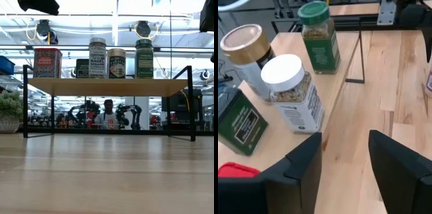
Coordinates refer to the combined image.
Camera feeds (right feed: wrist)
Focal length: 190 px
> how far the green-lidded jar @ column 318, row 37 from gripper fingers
21.1 cm
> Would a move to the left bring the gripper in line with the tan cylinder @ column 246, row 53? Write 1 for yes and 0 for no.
1
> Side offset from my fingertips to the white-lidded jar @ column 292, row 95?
Left: 4.9 cm
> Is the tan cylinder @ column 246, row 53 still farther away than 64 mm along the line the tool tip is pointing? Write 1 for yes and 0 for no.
1
